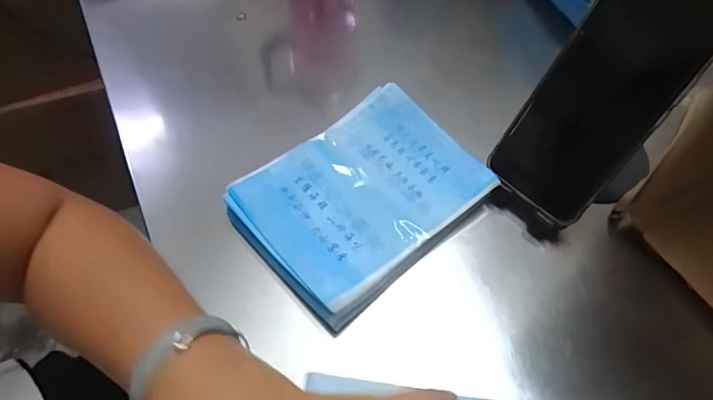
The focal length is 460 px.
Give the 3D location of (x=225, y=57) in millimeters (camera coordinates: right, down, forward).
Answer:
(-234, -255, 820)

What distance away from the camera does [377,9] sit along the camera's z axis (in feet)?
1.946

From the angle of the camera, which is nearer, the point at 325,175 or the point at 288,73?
the point at 325,175

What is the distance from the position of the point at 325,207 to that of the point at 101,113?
938 millimetres

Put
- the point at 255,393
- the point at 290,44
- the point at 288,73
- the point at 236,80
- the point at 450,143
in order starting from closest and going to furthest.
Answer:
the point at 255,393
the point at 450,143
the point at 290,44
the point at 288,73
the point at 236,80

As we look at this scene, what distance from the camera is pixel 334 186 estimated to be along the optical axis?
13.59 inches

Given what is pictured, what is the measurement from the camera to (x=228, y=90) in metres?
0.909

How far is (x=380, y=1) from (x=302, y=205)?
371mm

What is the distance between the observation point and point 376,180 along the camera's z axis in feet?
1.140

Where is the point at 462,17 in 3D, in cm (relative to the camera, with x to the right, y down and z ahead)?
(14.9, -25.8, 64.3)

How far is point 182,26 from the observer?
31.75 inches

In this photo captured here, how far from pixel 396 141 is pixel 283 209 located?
10.5 centimetres

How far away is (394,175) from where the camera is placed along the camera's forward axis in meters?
0.347

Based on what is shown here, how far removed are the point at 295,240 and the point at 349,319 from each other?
6.6 centimetres

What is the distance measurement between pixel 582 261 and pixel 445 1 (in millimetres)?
437

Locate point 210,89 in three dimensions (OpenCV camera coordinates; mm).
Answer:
(-296, -225, 931)

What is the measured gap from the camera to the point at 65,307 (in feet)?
0.860

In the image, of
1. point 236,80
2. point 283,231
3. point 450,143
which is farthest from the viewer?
point 236,80

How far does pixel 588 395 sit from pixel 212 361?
22.3 centimetres

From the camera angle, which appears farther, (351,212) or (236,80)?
(236,80)

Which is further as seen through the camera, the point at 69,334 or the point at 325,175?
the point at 325,175

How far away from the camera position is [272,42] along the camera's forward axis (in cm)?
70.7

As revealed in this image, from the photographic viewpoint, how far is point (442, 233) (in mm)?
323
